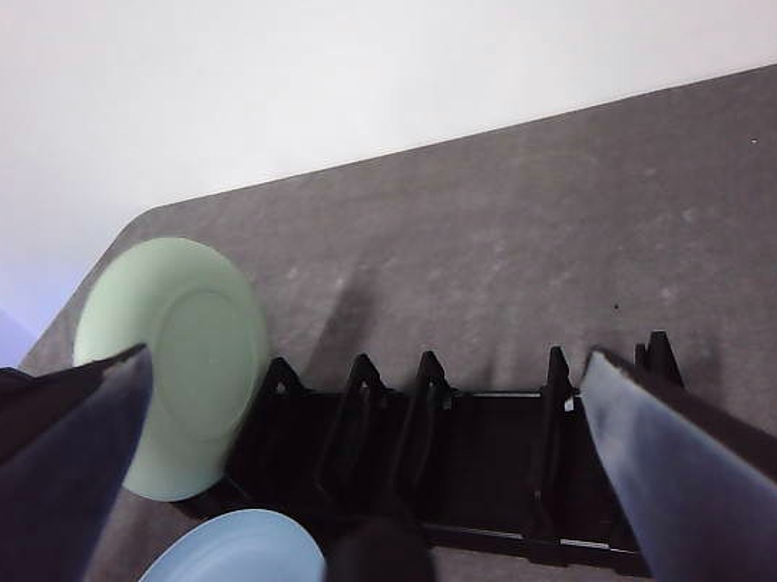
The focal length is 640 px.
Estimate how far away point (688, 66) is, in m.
0.67
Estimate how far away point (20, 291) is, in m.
1.42
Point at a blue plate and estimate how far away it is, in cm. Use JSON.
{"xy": [237, 552], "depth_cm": 50.3}
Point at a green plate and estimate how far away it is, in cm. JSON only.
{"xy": [175, 359], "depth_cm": 43.5}
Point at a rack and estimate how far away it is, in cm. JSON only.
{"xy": [459, 460], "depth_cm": 47.4}
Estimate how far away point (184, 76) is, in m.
0.87
